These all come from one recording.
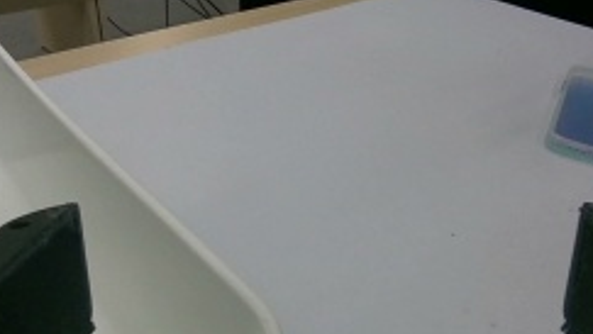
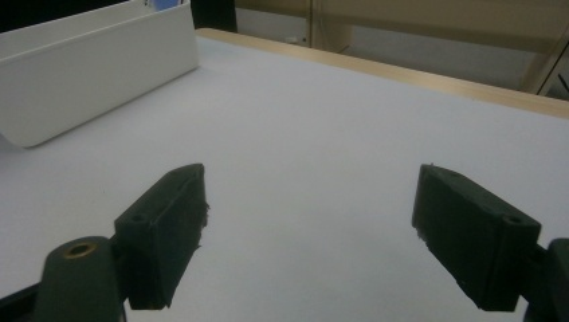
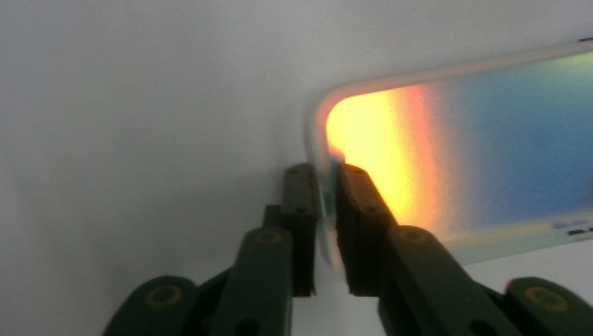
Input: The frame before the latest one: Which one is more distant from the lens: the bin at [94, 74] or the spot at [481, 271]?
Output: the bin at [94, 74]
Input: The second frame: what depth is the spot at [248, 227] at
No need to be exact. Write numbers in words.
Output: twenty-three centimetres
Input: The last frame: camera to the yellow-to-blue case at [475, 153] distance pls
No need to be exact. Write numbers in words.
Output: ten centimetres
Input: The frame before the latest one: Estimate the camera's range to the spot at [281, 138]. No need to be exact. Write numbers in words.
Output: thirty-one centimetres
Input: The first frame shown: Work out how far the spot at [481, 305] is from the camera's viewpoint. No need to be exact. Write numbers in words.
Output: twenty-four centimetres
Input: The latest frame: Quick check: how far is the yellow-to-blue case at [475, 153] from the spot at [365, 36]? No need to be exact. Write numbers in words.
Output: five centimetres
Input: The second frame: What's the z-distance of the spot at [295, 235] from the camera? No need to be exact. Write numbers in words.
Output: twenty-two centimetres
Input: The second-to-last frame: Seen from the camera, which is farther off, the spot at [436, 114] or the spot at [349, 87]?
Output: the spot at [349, 87]
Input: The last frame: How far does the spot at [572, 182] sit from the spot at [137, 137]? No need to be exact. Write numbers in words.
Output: fifteen centimetres
